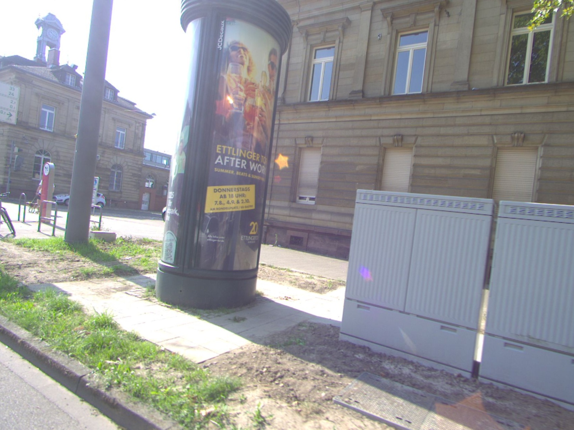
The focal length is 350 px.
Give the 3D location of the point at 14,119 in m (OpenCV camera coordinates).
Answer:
(-5.66, -1.91, 7.80)

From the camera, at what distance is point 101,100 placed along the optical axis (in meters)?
8.54

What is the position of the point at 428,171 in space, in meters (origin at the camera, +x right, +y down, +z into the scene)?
(4.46, -1.31, 10.96)

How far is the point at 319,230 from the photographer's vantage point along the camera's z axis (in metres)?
12.9

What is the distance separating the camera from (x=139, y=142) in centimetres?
4056

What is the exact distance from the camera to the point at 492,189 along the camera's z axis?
998cm

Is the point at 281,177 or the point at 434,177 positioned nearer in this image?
the point at 434,177

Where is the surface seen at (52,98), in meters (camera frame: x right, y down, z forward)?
(-20.89, -10.05, 33.32)

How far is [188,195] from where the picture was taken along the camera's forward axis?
5.00 meters

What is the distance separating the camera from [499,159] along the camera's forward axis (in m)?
10.1

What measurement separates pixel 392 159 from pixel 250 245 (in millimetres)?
8151

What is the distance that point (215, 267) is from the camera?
496cm

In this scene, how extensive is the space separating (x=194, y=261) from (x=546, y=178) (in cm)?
943

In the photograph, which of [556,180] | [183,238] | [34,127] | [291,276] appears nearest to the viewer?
[183,238]

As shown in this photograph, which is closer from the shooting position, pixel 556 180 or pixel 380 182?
pixel 556 180

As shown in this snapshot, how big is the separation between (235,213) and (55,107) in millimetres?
36431

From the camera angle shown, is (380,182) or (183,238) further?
(380,182)

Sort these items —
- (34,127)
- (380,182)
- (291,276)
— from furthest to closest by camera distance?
1. (34,127)
2. (380,182)
3. (291,276)

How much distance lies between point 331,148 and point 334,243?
337cm

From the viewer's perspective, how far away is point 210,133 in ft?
16.4

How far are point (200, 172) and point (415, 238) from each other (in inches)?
118

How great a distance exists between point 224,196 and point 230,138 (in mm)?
794

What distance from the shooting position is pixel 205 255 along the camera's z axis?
16.3 ft
